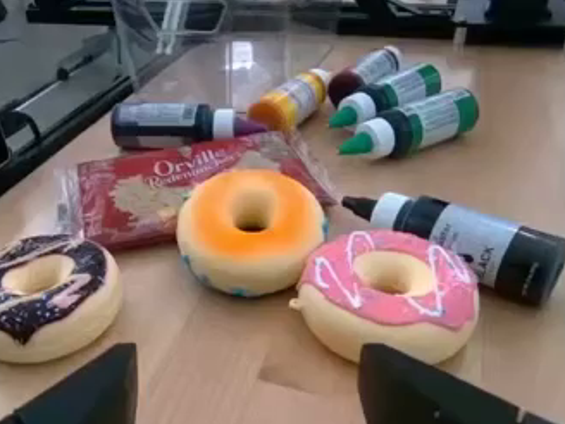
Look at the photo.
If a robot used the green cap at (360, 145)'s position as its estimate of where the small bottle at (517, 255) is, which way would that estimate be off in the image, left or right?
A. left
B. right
A
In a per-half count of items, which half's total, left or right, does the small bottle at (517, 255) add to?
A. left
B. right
B
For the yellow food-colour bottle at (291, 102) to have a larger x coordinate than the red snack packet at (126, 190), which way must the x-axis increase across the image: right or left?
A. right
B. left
A
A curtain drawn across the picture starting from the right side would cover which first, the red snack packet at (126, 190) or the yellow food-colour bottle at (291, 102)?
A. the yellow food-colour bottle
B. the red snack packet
A
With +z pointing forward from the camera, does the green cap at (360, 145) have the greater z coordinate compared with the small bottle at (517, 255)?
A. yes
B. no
A
